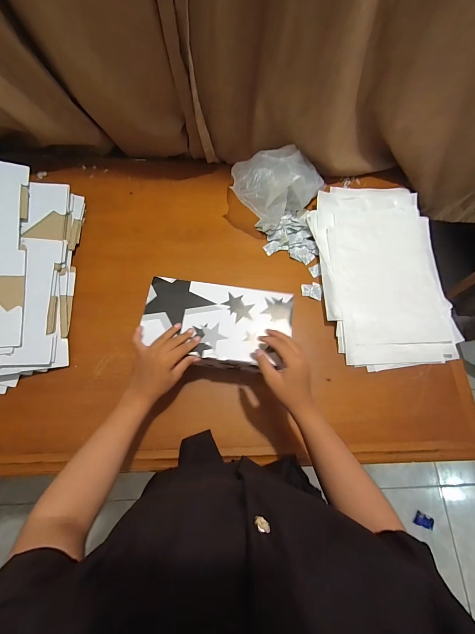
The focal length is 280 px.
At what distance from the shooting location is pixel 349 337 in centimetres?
61.1

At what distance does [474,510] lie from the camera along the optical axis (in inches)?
45.91

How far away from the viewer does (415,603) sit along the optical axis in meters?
0.200

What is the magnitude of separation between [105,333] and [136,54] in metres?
0.542

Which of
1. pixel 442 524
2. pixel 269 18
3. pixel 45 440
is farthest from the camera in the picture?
pixel 442 524

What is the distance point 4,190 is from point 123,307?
1.142ft

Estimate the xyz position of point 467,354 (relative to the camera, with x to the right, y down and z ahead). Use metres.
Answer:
(1.201, 0.194, 1.463)

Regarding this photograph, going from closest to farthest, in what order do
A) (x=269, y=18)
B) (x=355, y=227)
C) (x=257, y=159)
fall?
(x=269, y=18)
(x=257, y=159)
(x=355, y=227)

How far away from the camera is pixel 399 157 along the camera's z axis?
28.09 inches

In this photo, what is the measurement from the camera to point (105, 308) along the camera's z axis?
0.624 m

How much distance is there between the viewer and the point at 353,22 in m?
0.436

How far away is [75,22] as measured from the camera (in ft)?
1.534

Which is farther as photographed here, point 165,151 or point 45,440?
point 165,151

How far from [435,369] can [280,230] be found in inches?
18.55

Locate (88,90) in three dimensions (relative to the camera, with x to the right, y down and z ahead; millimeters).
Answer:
(-313, -476, 587)

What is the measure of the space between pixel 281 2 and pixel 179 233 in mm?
447

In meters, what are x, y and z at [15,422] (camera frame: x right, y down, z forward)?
(-0.434, 0.205, 0.547)

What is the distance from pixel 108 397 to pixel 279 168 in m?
0.612

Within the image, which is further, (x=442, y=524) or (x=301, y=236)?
(x=442, y=524)

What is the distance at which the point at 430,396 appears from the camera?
0.585 metres

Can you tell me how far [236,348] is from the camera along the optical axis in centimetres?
51.0

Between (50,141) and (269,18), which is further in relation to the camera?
(50,141)

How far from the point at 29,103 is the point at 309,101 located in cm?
57.9
